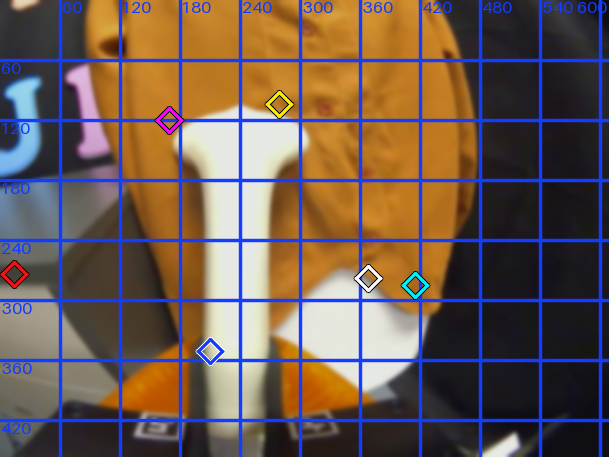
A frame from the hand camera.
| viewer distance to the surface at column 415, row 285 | 35.0 cm. |
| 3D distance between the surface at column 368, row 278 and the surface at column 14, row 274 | 33.0 cm. |
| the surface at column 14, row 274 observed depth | 11.1 cm. |
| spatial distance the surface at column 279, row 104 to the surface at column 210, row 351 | 24.1 cm. |
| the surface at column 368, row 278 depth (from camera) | 33.3 cm. |
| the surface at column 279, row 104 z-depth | 25.7 cm. |
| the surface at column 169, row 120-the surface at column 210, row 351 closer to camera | The surface at column 210, row 351. |
